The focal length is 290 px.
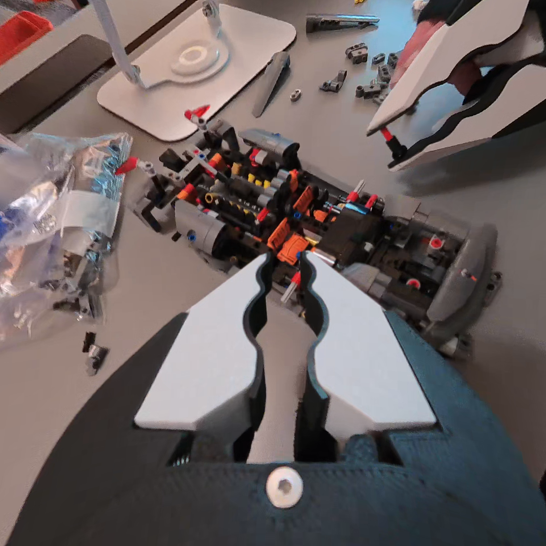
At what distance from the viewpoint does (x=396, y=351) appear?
0.08m

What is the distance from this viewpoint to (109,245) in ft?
0.90

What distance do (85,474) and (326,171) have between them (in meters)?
0.27

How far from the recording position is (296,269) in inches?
8.68

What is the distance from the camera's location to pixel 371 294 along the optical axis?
0.540 ft

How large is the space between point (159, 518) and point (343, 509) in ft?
0.10

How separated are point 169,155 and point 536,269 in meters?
0.31

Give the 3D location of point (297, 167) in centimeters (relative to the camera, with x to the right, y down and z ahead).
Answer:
(2.3, -9.0, 25.3)

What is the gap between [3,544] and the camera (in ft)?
0.62

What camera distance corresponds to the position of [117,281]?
0.26 metres

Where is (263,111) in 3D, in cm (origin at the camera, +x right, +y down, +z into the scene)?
(-0.8, -17.5, 32.4)

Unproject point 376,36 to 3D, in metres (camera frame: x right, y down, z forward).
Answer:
(0.123, -0.276, 0.345)

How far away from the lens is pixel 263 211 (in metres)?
0.20

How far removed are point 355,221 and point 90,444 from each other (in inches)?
7.11

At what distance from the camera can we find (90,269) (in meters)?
0.26

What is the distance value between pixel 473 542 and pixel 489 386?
7.00 inches

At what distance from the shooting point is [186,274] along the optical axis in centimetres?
25.3
